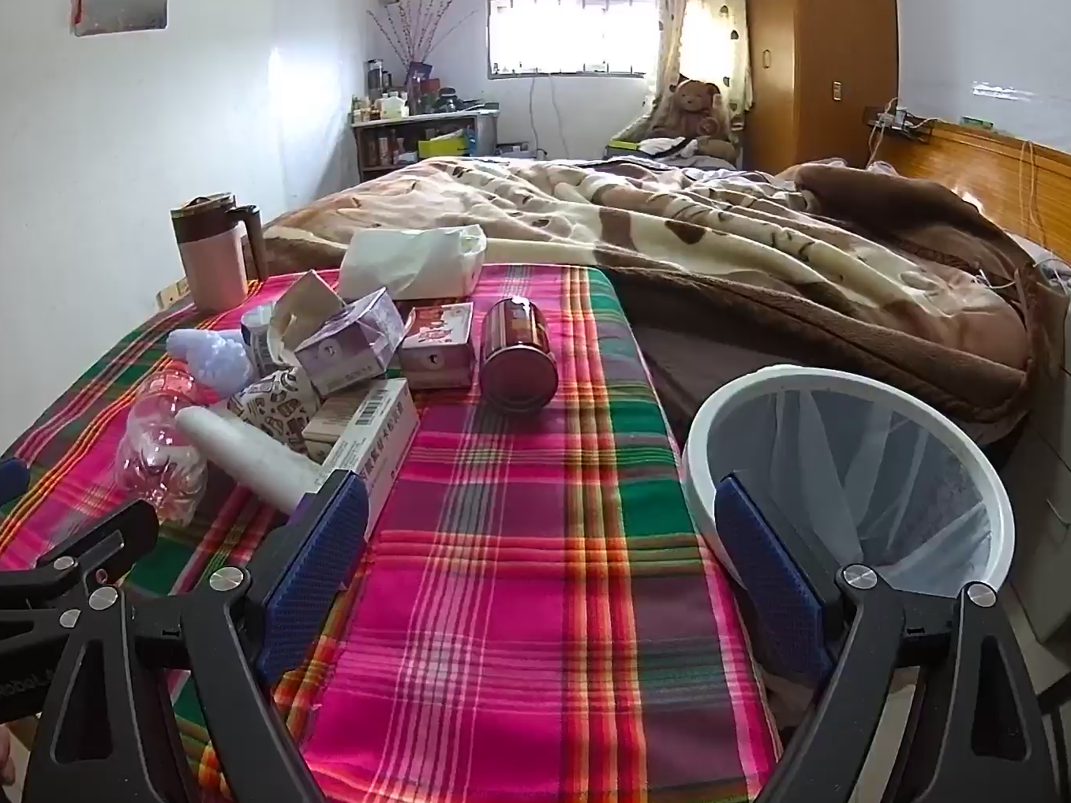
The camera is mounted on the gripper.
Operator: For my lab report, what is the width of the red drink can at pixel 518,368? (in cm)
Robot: 4 cm
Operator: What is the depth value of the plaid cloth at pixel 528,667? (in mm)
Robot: 165 mm
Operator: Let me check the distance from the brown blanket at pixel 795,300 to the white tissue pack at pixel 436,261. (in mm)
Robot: 446 mm
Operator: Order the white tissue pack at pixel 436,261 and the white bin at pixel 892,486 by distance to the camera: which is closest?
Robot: The white bin
